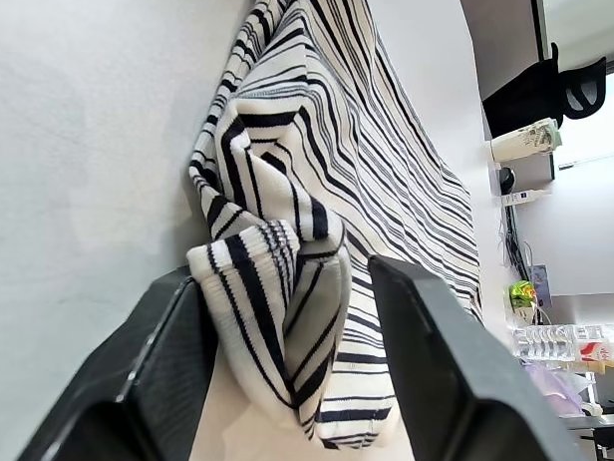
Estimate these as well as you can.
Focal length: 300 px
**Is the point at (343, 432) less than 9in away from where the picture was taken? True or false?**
True

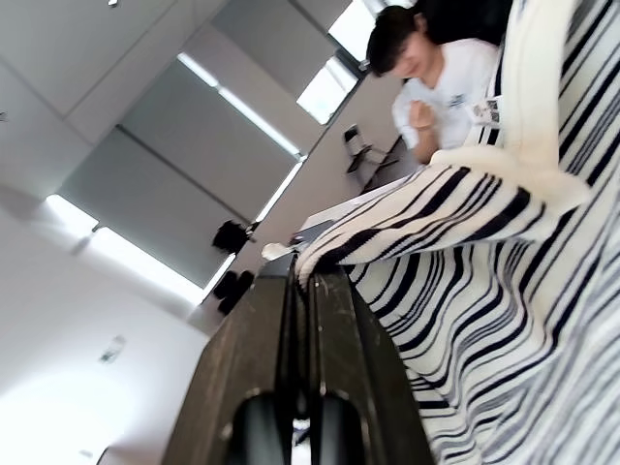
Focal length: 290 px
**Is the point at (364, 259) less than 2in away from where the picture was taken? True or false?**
False

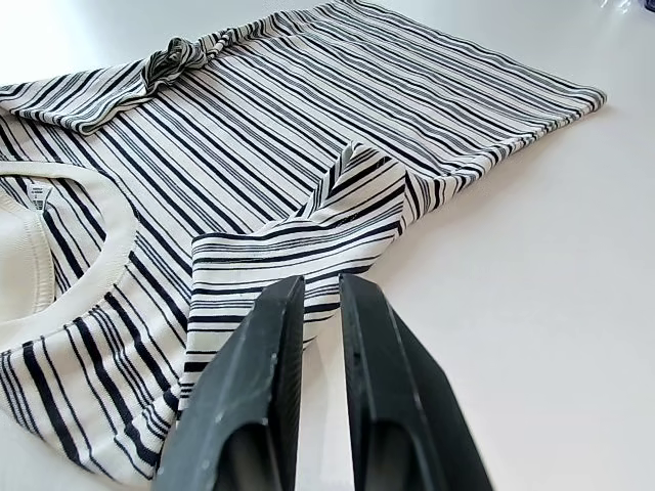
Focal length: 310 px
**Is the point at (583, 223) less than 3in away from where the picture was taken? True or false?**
False

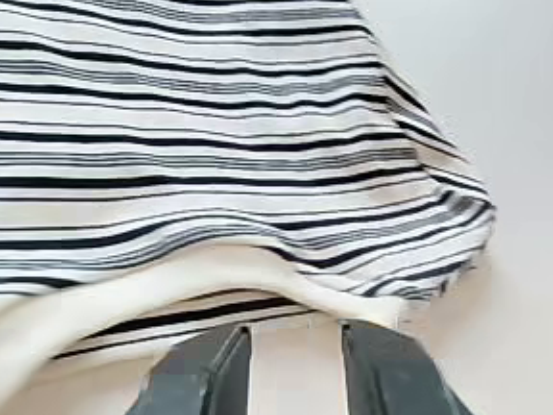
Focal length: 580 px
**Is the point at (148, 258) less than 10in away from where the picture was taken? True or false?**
True

